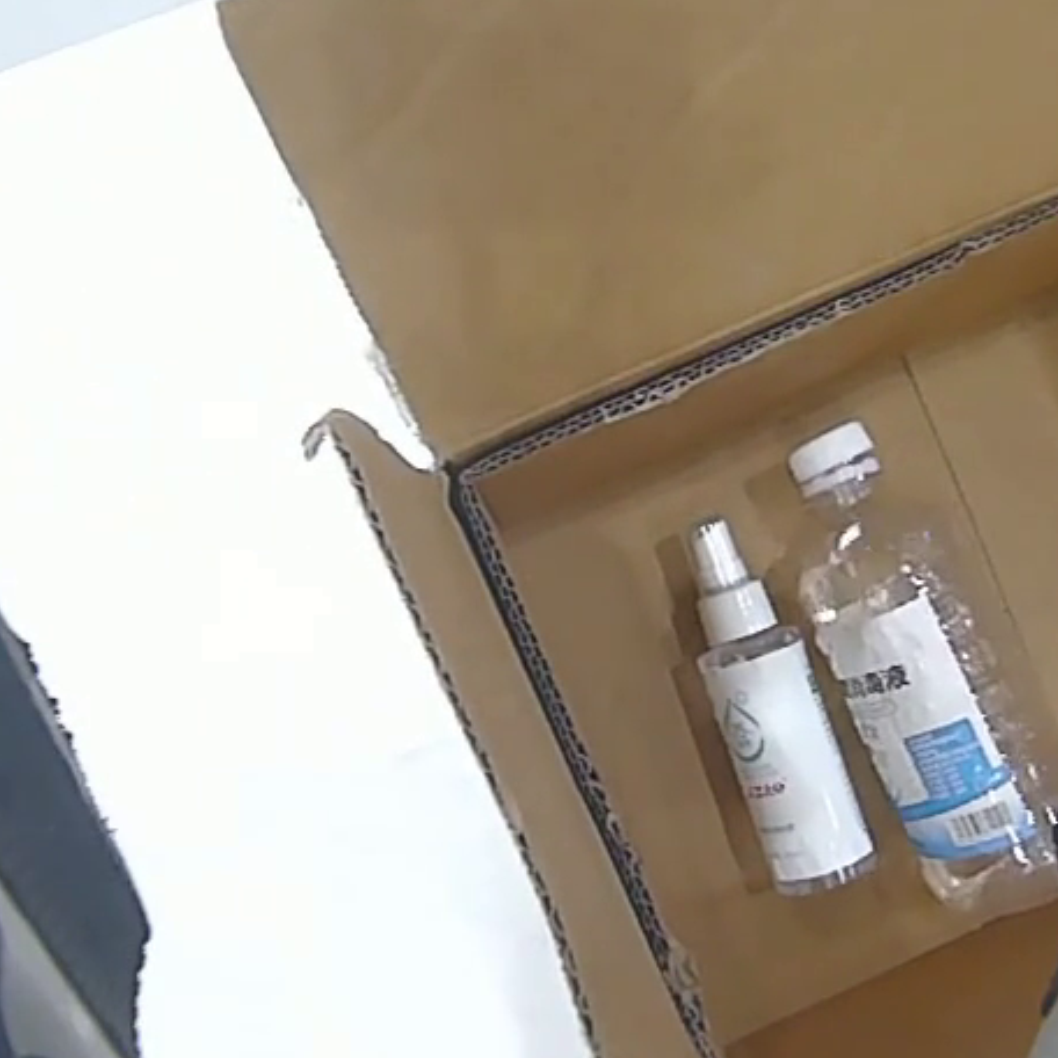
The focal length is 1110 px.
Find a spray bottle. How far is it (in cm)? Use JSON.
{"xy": [776, 752], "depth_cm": 40.6}
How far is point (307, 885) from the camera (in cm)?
43.3
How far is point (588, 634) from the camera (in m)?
0.438
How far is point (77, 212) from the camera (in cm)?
43.3
